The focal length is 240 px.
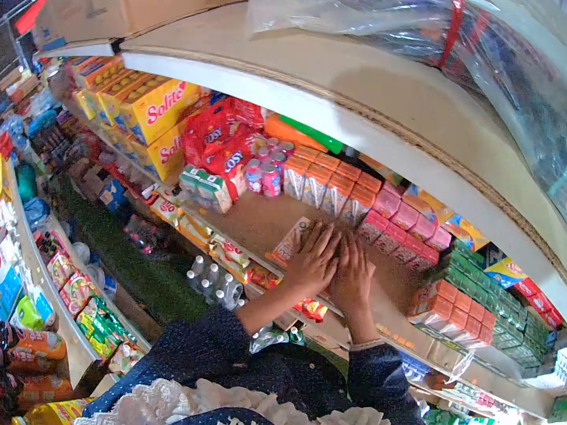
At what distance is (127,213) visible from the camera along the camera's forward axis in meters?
1.370

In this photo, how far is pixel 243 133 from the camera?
1.888ft

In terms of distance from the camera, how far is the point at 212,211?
1.985 ft

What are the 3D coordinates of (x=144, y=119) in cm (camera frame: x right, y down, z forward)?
(-31.2, -21.5, 45.8)

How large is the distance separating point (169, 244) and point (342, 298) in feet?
4.081

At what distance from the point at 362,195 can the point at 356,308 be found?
0.232 m

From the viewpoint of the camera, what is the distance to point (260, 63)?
0.562ft

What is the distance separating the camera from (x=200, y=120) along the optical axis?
0.569 meters

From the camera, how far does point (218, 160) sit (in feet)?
1.746

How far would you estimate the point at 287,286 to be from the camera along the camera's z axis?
433 mm

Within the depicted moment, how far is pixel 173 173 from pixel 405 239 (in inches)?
23.77

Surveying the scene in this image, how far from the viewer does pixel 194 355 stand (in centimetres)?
77.3

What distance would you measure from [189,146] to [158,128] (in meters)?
0.098

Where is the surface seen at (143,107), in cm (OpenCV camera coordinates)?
(-30.2, -23.5, 43.5)

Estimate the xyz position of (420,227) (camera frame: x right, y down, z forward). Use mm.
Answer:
(303, 30, 477)

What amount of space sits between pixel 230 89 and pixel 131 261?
59.78 inches

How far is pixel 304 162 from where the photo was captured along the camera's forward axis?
0.531m
